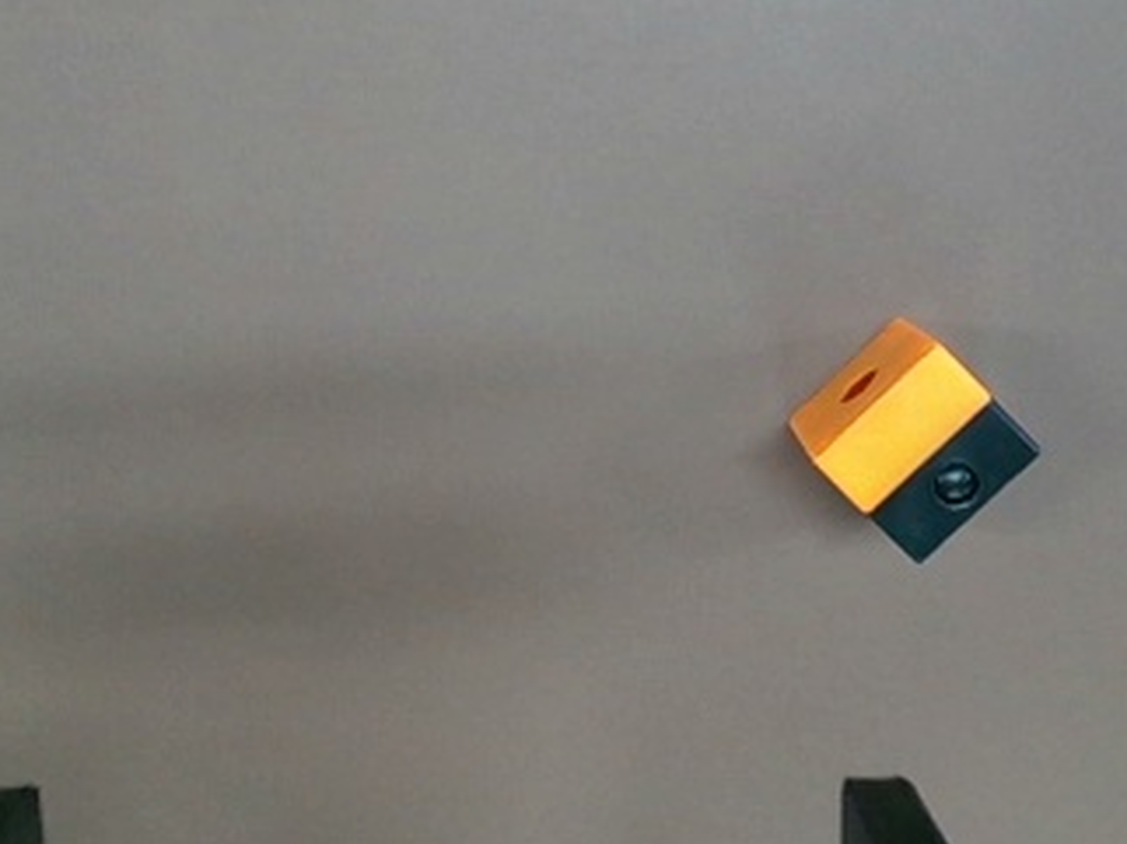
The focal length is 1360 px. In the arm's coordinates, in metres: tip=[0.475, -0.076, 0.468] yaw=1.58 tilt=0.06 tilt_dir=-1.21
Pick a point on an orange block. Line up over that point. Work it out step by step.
Orange block: at (911, 439)
Going straight down, the gripper lands at: (560, 295)
Offset right in the picture ≈ 0.147 m
Offset up in the picture ≈ -0.051 m
Picture right, in the arm's axes = (cos(yaw), sin(yaw)) = (cos(1.58), sin(1.58)) = (-0.009, 1.000)
Picture up, in the arm's axes = (-sin(yaw), cos(yaw)) = (-1.000, -0.009)
Move = offset right · picture right + offset up · picture up = 0.147 · (-0.009, 1.000) + (-0.051) · (-1.000, -0.009) = (0.050, 0.147) m
Target = tip + move = (0.475, -0.076) + (0.050, 0.147) = (0.525, 0.071) m
Length of the move = √(0.050² + 0.147²) = 0.155 m
Lined up already (within 0.02 m)? 0.155 ≥ 0.02, so no
